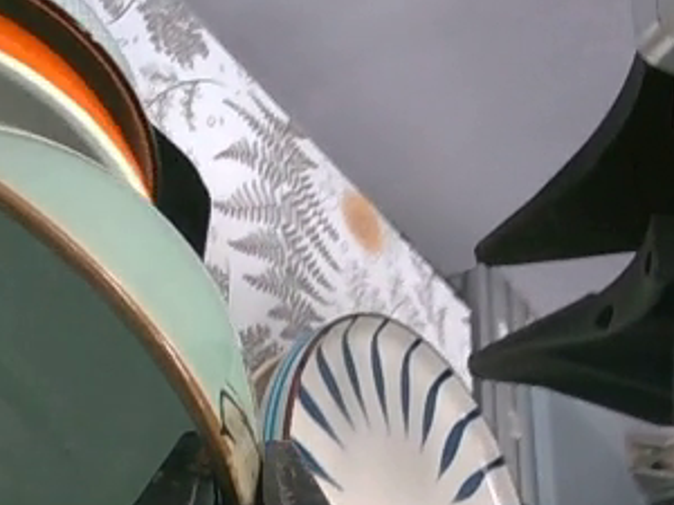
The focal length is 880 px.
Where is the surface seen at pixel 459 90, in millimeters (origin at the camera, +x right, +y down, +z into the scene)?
(72, -96, 555)

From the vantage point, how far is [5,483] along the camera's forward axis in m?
0.17

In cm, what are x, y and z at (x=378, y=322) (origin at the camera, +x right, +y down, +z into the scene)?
(1.9, 3.3, 41.5)

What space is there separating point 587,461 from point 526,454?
11.3 cm

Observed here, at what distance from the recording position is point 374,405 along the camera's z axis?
0.40m

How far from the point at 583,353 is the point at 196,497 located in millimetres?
241

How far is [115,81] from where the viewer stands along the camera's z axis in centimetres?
18.7

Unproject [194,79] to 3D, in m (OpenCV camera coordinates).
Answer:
(-0.072, -0.086, 0.447)

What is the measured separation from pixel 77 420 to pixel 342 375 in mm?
227

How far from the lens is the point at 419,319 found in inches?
21.51

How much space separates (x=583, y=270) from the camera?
0.67 metres

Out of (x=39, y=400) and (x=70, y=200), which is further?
(x=39, y=400)

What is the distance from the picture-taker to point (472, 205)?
2.040ft

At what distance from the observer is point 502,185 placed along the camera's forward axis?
23.98 inches

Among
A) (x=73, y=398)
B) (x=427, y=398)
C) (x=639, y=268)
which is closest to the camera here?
(x=73, y=398)

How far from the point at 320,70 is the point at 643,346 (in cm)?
29.6

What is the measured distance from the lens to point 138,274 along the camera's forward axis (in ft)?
0.39

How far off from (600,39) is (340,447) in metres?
0.30

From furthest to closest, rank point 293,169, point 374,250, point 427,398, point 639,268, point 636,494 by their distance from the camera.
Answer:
point 636,494 → point 374,250 → point 293,169 → point 427,398 → point 639,268

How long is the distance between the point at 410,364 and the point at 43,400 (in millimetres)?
286

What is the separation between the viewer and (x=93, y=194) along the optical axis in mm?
125

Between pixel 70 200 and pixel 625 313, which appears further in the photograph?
pixel 625 313

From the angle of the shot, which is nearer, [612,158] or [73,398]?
[73,398]
